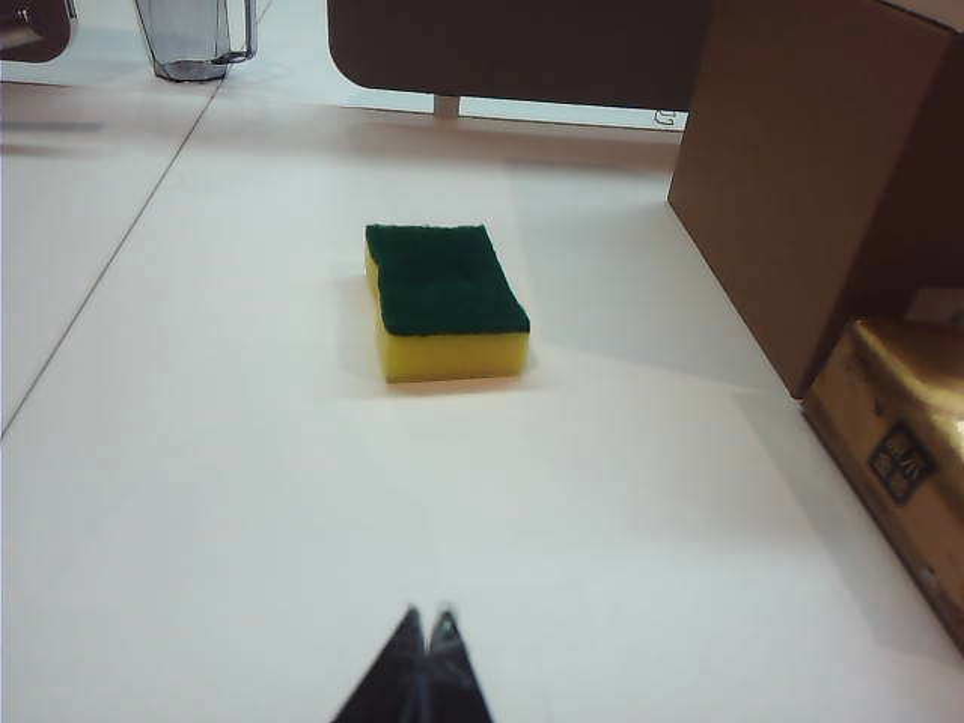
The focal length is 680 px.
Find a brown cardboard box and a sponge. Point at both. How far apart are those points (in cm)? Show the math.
Brown cardboard box: pixel (821, 167), depth ≈ 32.6 cm
Sponge: pixel (448, 302), depth ≈ 33.3 cm
Difference across the image ≈ 18.9 cm
Depth difference = 33.3 − 32.6 = 0.7 cm
Total distance = √(difference across the image² + depth difference²) = √(18.9² + 0.7²) = 18.9 cm
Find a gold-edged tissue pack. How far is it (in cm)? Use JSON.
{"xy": [902, 454], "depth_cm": 27.0}
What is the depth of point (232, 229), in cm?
42.1
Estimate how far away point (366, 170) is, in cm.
51.3
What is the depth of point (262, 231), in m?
0.42
